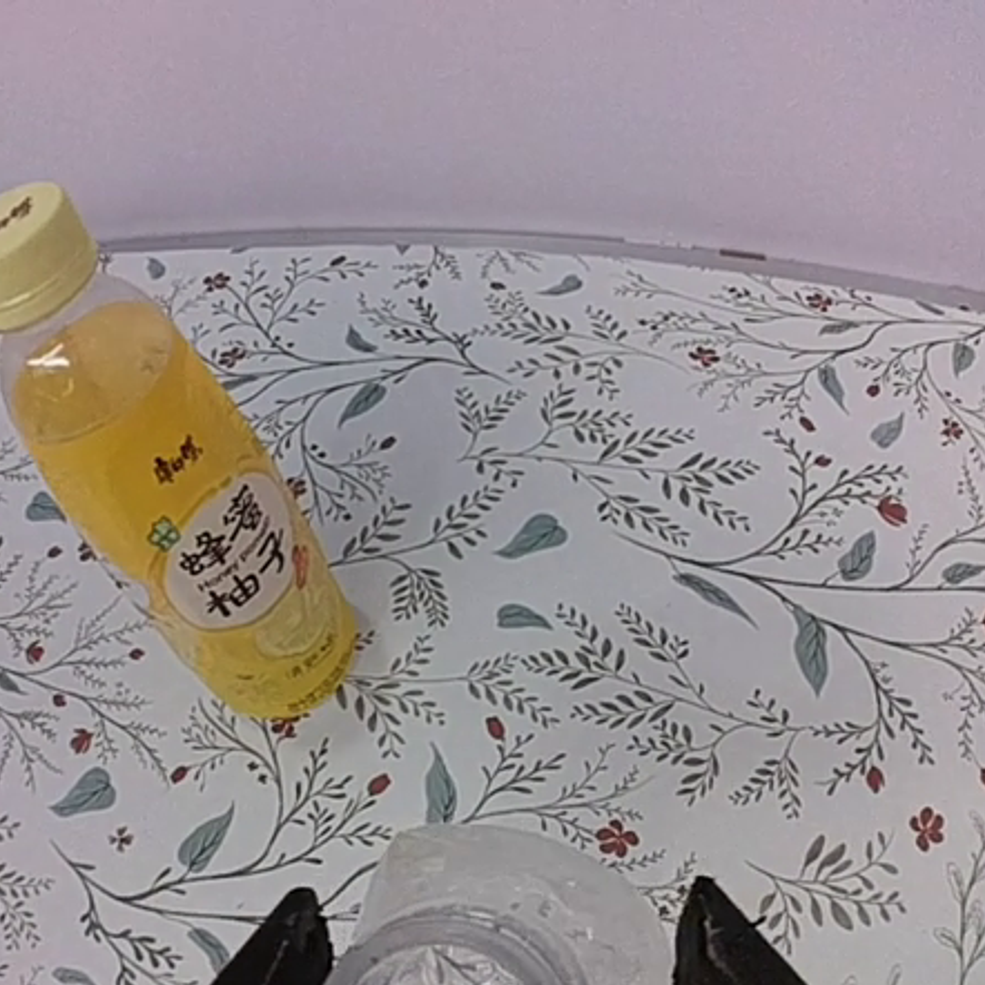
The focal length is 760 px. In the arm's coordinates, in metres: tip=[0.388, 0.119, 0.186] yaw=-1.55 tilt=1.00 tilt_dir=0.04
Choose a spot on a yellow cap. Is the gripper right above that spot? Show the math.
Yellow cap: at (21, 257)
Where the gripper would land: (522, 944)
Offset right in the picture ≈ -0.087 m
Offset up in the picture ≈ 0.105 m
Picture right, in the arm's axes = (cos(yaw), sin(yaw)) = (cos(-1.55), sin(-1.55)) = (0.021, -1.000)
Picture up, in the arm's axes = (-sin(yaw), cos(yaw)) = (1.000, 0.021)
Move = offset right × picture right + offset up × picture up = -0.087 × (0.021, -1.000) + 0.105 × (1.000, 0.021) = (0.103, 0.089) m
Goal = tip + move = (0.388, 0.119) + (0.103, 0.089) = (0.491, 0.208) m
Distance to move = √(0.103² + 0.089²) = 0.136 m
Lined up (within 0.02 m)? 0.136 ≥ 0.02, so no
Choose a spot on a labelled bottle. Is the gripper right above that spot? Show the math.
Labelled bottle: at (143, 446)
Where the gripper would land: (522, 944)
Offset right in the picture ≈ -0.081 m
Offset up in the picture ≈ 0.100 m
Picture right, in the arm's axes = (cos(yaw), sin(yaw)) = (cos(-1.55), sin(-1.55)) = (0.021, -1.000)
Picture up, in the arm's axes = (-sin(yaw), cos(yaw)) = (1.000, 0.021)
Move = offset right × picture right + offset up × picture up = -0.081 × (0.021, -1.000) + 0.100 × (1.000, 0.021) = (0.098, 0.083) m
Goal = tip + move = (0.388, 0.119) + (0.098, 0.083) = (0.486, 0.202) m
Distance to move = √(0.098² + 0.083²) = 0.128 m
Lined up (within 0.02 m)? 0.128 ≥ 0.02, so no
